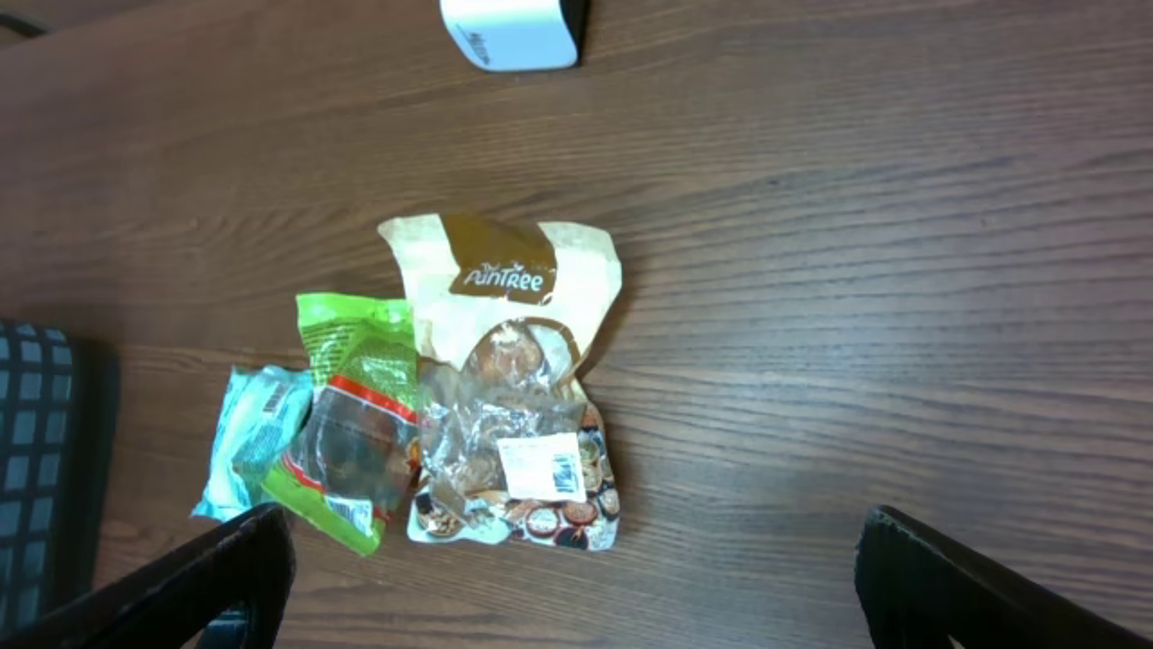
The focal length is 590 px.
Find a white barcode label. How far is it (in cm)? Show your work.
Location: (537, 458)
Edge pixels: (538, 439), (544, 500)
Size in pixels = √((544 − 538)² + (500 − 439)²) = 61 px
True size ≈ 3.7 cm
Distance from the camera = focal length × true size / size in pixels = 590 × 3.7 / 61 = 35.8 cm
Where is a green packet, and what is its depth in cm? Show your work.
Location: (337, 478)
Edge pixels: (329, 535), (373, 299)
Size in pixels = √((373 − 329)² + (535 − 299)²) = 240 px
True size ≈ 16.0 cm
Distance from the camera = focal length × true size / size in pixels = 590 × 16.0 / 240 = 39.3 cm
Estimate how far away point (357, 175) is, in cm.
48.1
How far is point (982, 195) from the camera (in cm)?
30.7
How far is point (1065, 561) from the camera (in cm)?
27.3
